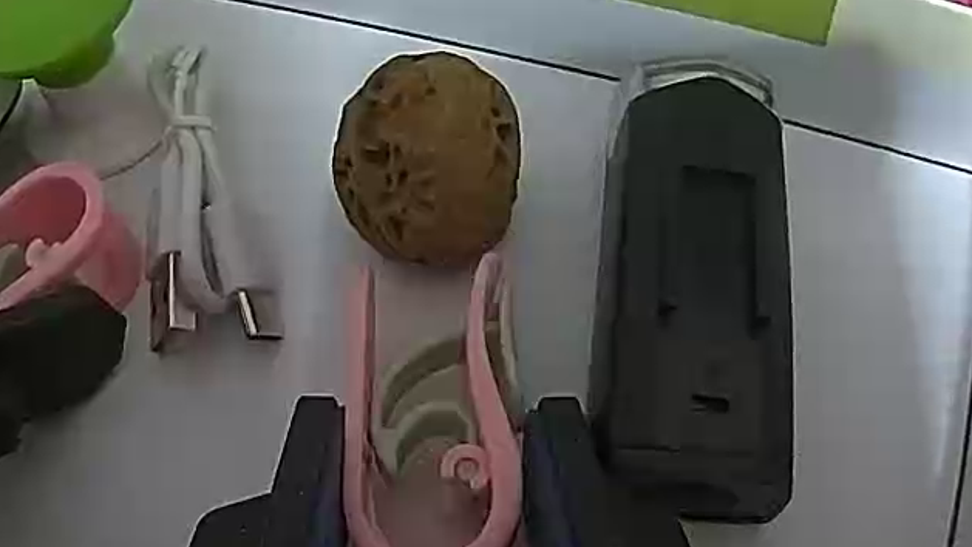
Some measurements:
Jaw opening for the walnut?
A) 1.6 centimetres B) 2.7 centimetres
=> B
